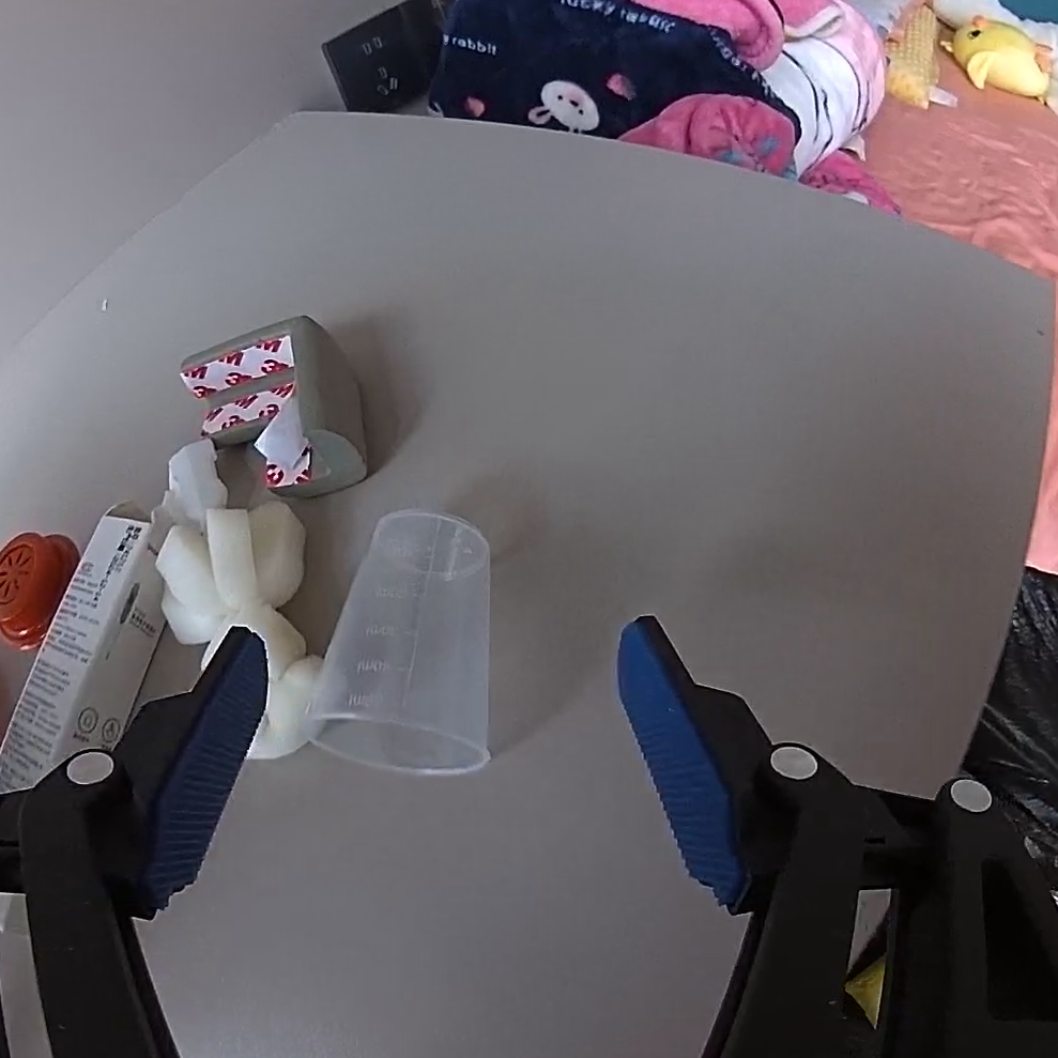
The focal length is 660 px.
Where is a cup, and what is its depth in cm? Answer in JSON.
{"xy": [400, 698], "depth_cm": 13.0}
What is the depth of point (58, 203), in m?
0.343
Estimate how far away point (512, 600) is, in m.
0.174
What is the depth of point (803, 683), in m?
0.138
